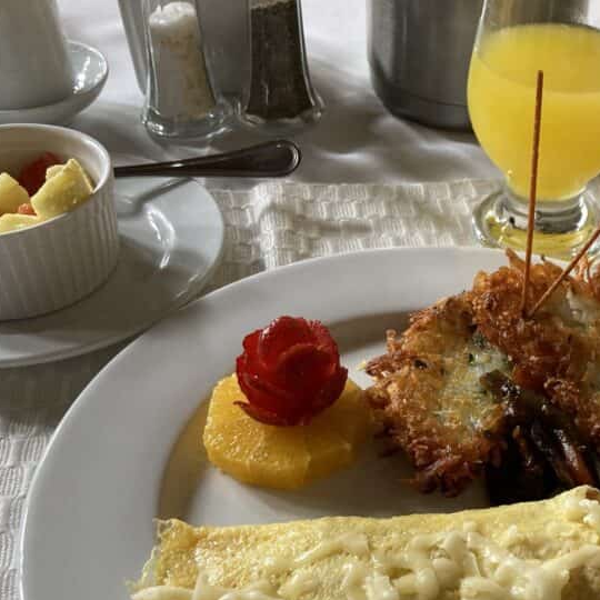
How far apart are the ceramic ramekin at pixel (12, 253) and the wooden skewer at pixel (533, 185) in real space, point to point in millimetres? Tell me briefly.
Best guess: 203 mm.

